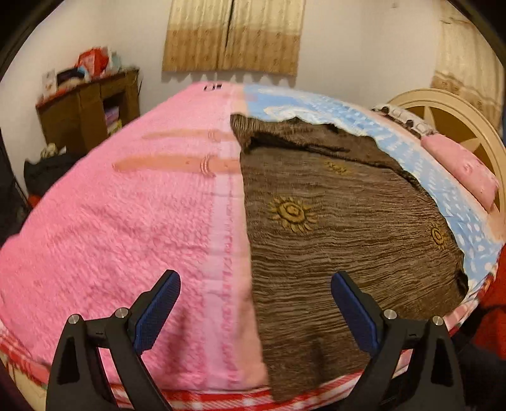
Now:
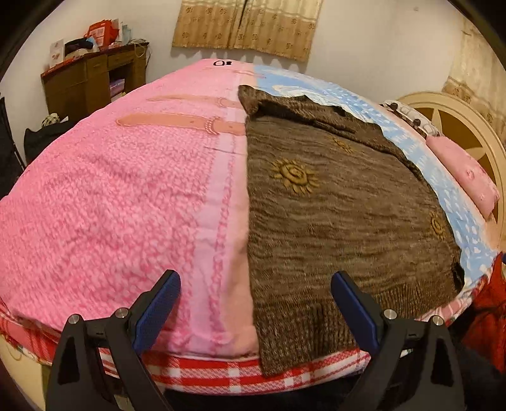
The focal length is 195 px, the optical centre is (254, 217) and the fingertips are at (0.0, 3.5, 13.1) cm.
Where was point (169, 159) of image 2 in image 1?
[169, 210]
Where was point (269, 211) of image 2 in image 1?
[270, 256]
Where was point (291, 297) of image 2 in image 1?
[295, 335]
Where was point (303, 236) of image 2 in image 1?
[303, 276]
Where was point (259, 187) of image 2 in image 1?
[258, 232]
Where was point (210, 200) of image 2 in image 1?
[213, 250]
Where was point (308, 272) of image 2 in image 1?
[310, 310]
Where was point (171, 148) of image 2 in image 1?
[170, 196]
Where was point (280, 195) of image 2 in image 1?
[278, 237]
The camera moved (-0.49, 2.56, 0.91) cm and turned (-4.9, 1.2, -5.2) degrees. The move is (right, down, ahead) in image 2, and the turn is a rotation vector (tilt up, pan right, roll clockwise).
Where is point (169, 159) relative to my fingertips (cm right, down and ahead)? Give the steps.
Same point in image 1: (169, 210)
Lens distortion: too large to triangulate
Estimated depth ≈ 17.1 cm
Right of the camera ≈ -8.4 cm
Down from the camera ≈ -5.7 cm
From the fingertips = (right, down, depth) − fingertips = (-8.4, -5.7, 17.1) − (0.0, 3.5, 13.1) = (-8.4, -9.2, 4.0) cm
Between the fingers? no
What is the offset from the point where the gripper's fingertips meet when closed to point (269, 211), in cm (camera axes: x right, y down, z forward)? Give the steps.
Same point in image 1: (270, 256)
Lens distortion: small
Without the rotation = (270, 256) rotated by (4.9, -1.2, 5.2) degrees = (263, 240)
Shift in y = 240 − 211 = 29 px
Pixels from centre = 240 − 217 = 23 px
Depth = (focal length × move down − pixels from centre × move ahead) ÷ shift = (195 × 2.56 − 23 × 0.91) ÷ 29 = (499.2 − 20.93) ÷ 29 = 478.27 ÷ 29 = 16.5 cm
Right of the camera = (x − centre x) × depth ÷ focal length = (269 − 254) × 16.5 ÷ 195 = 1.3 cm
Down from the camera = (y − centre y) × depth ÷ focal length = (211 − 217) × 16.5 ÷ 195 = -0.5 cm
From the fingertips = (right, down, depth) − fingertips = (1.3, -0.5, 16.5) − (0.0, 3.5, 13.1) = (1.3, -4.0, 3.4) cm
Between the fingers? no
